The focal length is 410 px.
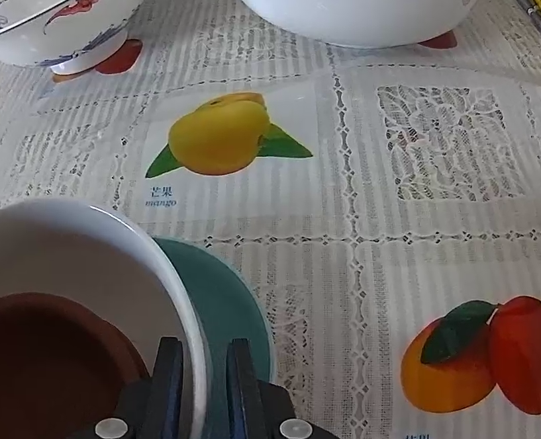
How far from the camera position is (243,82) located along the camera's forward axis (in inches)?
9.93

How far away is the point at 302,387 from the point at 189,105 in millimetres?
176

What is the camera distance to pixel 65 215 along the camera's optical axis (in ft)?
0.394

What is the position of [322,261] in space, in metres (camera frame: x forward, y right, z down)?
(0.182, 0.023, 0.019)

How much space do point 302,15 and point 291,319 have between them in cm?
17.0

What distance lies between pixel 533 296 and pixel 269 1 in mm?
214

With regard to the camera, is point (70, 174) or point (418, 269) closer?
point (418, 269)

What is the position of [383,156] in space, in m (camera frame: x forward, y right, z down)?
(0.210, 0.060, -0.034)

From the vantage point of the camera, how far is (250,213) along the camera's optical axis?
0.200 metres

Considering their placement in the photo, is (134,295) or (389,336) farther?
(389,336)

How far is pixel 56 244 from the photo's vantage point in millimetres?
126

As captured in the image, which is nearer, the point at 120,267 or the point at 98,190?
the point at 120,267

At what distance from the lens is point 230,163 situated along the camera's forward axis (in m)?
0.216

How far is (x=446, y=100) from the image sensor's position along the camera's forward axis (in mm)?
225

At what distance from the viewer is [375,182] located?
20.2 cm

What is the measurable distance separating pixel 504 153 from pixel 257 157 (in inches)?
5.60

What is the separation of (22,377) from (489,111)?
0.876ft

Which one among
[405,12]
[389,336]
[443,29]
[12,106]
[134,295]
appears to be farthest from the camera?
[12,106]

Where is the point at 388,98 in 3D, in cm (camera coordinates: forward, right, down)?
(22.6, 7.0, -7.0)

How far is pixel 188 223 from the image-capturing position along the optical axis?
0.201 m

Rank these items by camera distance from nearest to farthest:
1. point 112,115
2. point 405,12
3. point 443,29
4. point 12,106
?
point 405,12
point 443,29
point 112,115
point 12,106

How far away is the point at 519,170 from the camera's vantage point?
0.197 m

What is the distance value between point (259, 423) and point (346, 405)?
8.2cm
